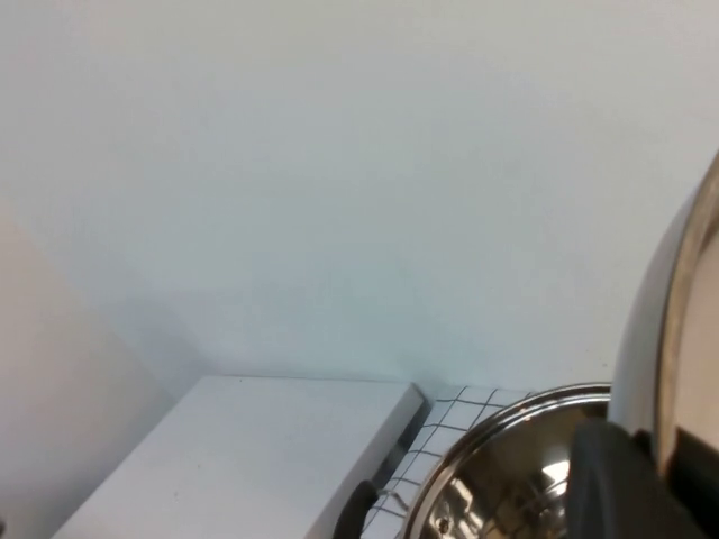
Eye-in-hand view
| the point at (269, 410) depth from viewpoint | 1112mm |
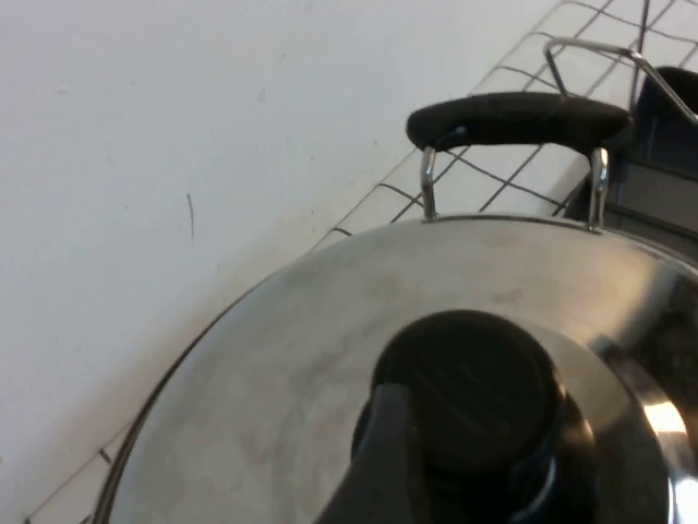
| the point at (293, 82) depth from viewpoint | 391mm |
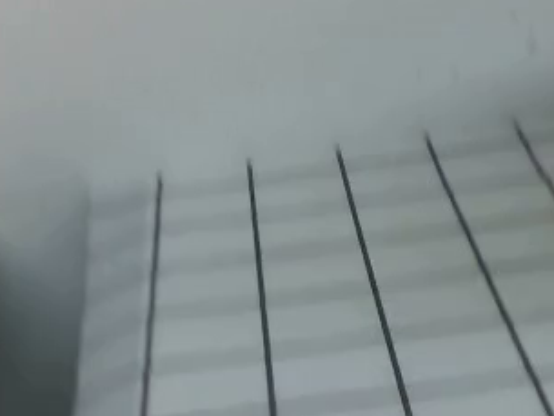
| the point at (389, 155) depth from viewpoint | 609mm |
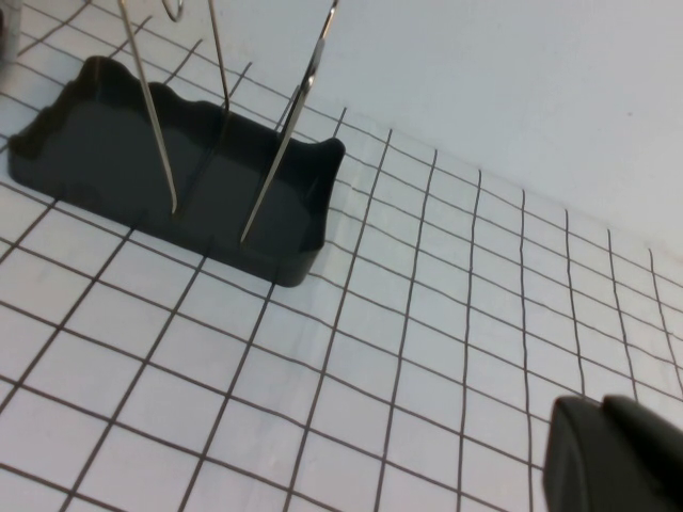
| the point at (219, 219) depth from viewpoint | 454mm |
